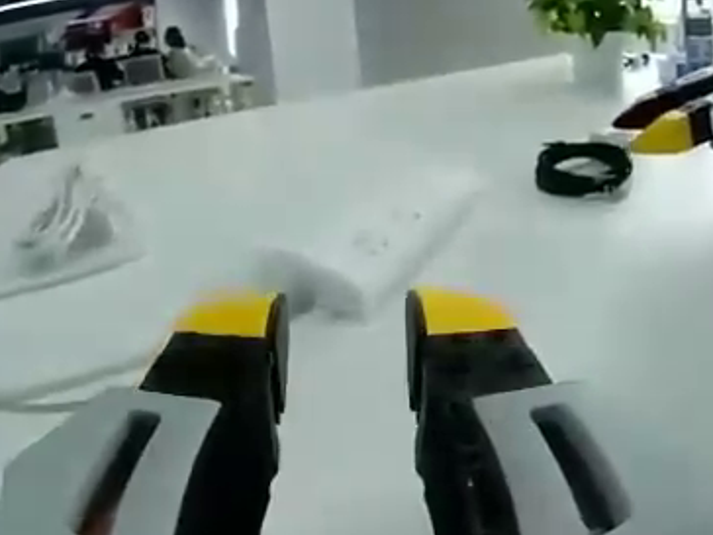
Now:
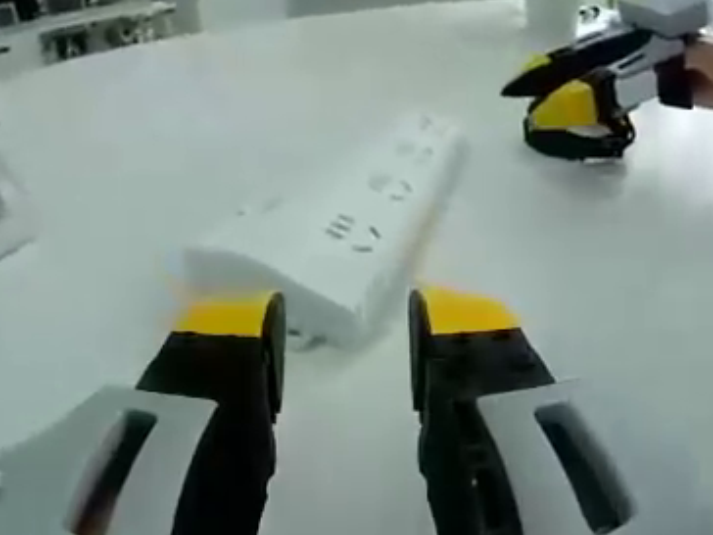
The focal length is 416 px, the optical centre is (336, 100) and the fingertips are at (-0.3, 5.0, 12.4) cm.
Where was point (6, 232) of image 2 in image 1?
[119, 248]
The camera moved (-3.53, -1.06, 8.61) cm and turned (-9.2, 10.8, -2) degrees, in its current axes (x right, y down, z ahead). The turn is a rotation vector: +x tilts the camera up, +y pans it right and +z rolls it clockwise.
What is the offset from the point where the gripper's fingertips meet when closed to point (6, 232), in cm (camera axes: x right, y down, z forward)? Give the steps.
Match in image 1: (119, 248)
Lens distortion: too large to triangulate
Depth ≈ 17.7 cm
Right of the camera ≈ -19.3 cm
Down from the camera ≈ 7.7 cm
Offset = (right, down, depth) − fingertips = (-19.3, 7.7, 17.7) − (-0.3, 5.0, 12.4) = (-19.0, 2.7, 5.3) cm
Between the fingers? no
